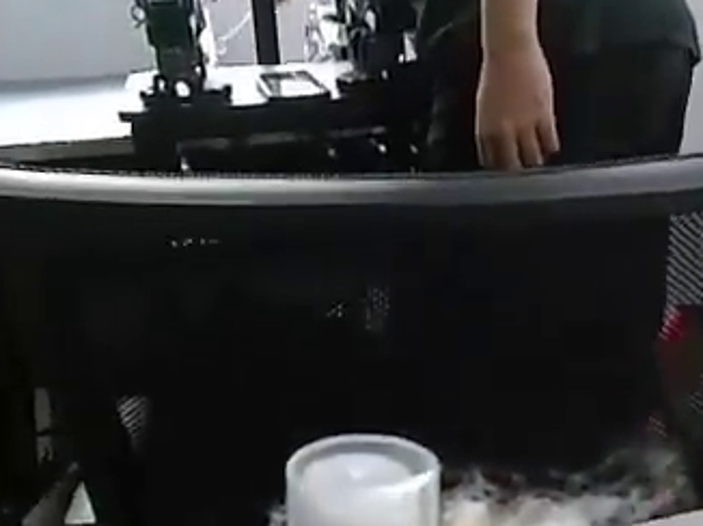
farther from camera (the spot at (686, 438) vs the spot at (509, 240)): spot at (686, 438)
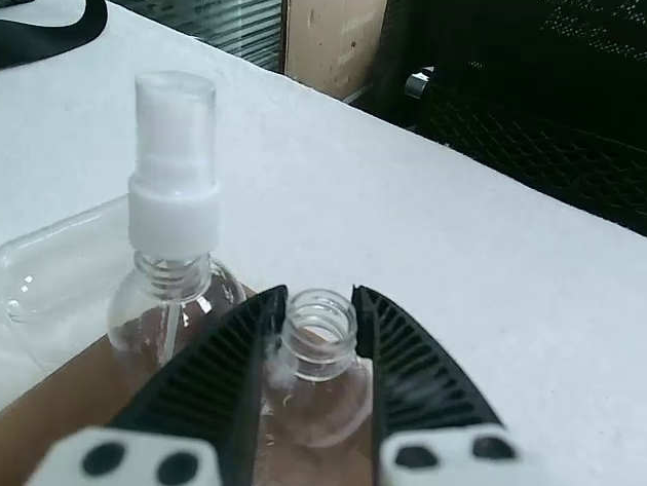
farther from camera (the spot at (448, 313) vs the spot at (522, 406)): spot at (448, 313)
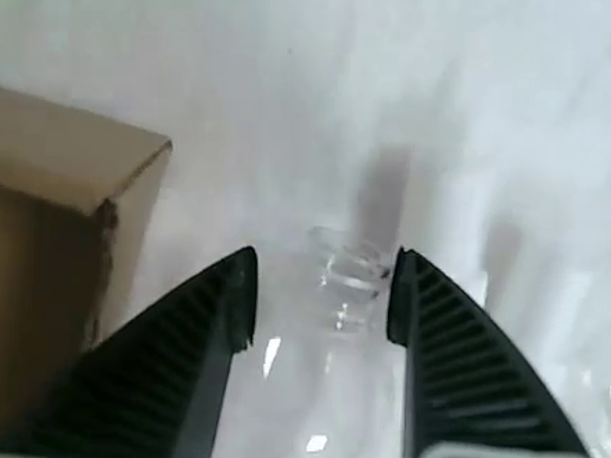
farther from camera (the spot at (36, 426) vs the spot at (610, 85)): spot at (610, 85)
